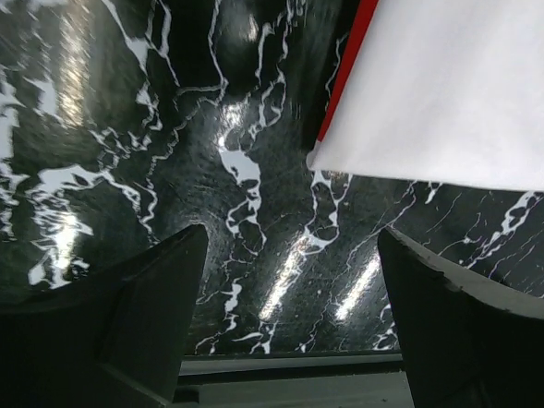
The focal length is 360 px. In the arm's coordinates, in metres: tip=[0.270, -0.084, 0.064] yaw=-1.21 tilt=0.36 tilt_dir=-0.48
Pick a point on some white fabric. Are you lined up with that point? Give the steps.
White fabric: pixel (466, 91)
Spot straight below the gripper: (266, 169)
Error right in the image ≈ 0.091 m
Error up in the image ≈ 0.044 m
Image right, in the arm's axes = (cos(yaw), sin(yaw)) = (cos(-1.21), sin(-1.21)) = (0.353, -0.936)
Image up, in the arm's axes = (-sin(yaw), cos(yaw)) = (0.936, 0.353)
Move = error right × image right + error up × image up = 0.091 × (0.353, -0.936) + 0.044 × (0.936, 0.353) = (0.073, -0.070) m
Target = tip + move = (0.270, -0.084) + (0.073, -0.070) = (0.343, -0.154) m
Distance to move = √(0.073² + (-0.070)²) = 0.101 m
Lined up (within 0.02 m)? 0.101 ≥ 0.02, so no
